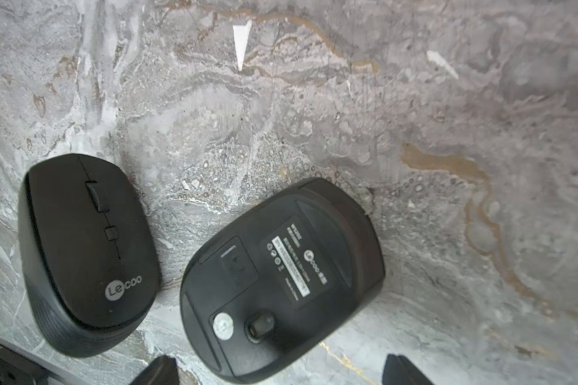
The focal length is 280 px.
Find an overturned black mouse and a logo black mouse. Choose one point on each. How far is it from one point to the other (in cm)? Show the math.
Overturned black mouse: pixel (282, 279), depth ≈ 10.7 cm
Logo black mouse: pixel (89, 255), depth ≈ 13.6 cm
Gap in the image plane ≈ 9.3 cm
Depth gap = 13.6 − 10.7 = 2.9 cm
Distance = √(gap in the image plane² + depth gap²) = √(9.3² + 2.9²) = 9.7 cm
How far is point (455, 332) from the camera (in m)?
0.111
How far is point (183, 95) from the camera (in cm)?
14.7
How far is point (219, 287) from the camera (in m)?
0.117
